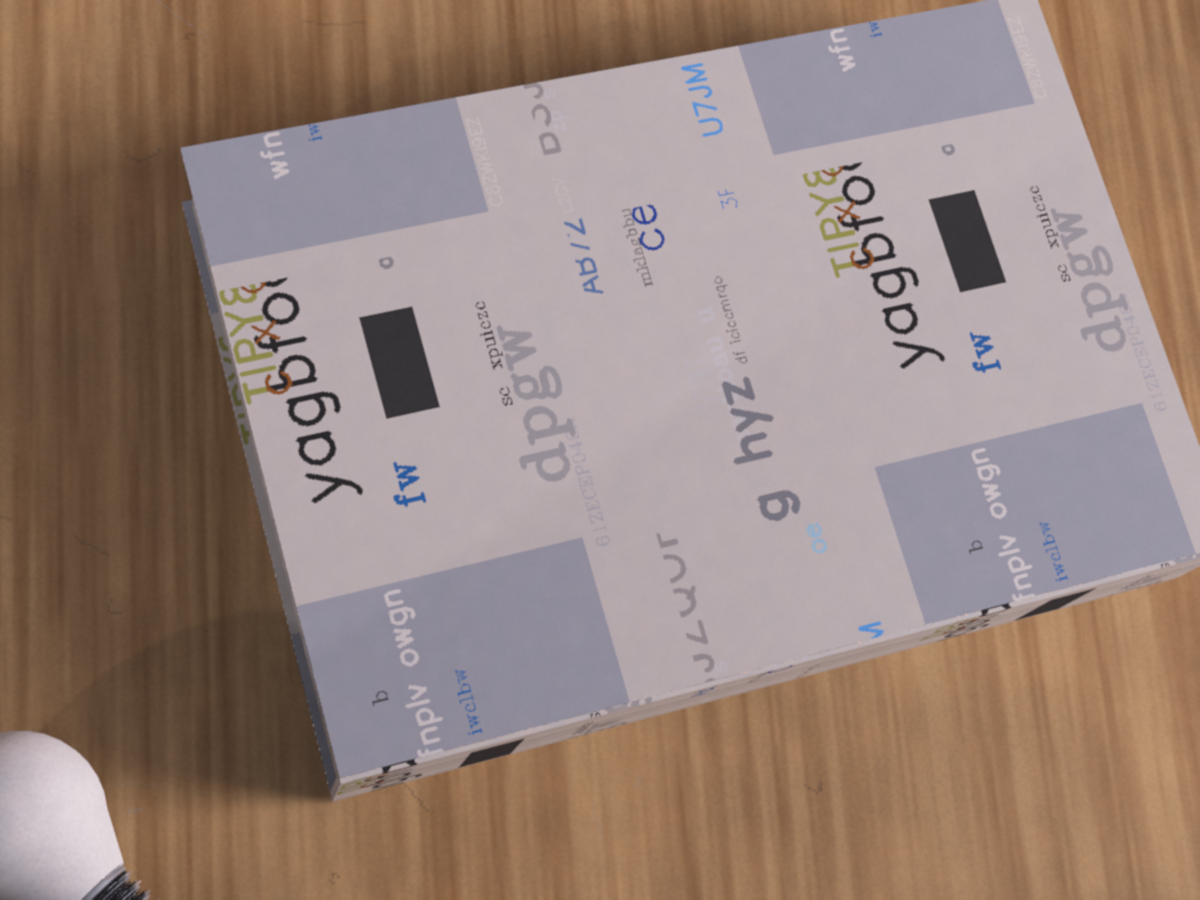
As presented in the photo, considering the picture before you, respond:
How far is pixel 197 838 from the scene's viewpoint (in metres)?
0.429

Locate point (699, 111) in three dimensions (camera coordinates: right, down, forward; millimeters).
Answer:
(22, -75, 464)

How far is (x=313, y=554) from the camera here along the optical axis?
0.420 m

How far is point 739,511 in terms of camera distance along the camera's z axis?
439 mm

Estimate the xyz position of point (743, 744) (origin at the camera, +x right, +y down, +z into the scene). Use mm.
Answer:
(31, 64, 455)

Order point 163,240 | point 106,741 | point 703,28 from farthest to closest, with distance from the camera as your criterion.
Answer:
point 703,28 → point 163,240 → point 106,741

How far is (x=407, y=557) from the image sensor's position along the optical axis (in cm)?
42.3

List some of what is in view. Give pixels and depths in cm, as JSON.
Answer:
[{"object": "book", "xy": [684, 381], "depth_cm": 44.5}]

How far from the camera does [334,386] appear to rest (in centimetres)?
43.0

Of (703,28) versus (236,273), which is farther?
(703,28)

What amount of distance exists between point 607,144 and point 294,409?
92 mm

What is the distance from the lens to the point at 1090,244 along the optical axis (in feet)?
1.548

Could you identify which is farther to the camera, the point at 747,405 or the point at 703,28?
the point at 703,28

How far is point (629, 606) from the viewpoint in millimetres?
428

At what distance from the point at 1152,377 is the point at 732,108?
0.111m

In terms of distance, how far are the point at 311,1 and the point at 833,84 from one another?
0.123m

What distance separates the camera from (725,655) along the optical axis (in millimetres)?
429

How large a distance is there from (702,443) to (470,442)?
0.162 feet
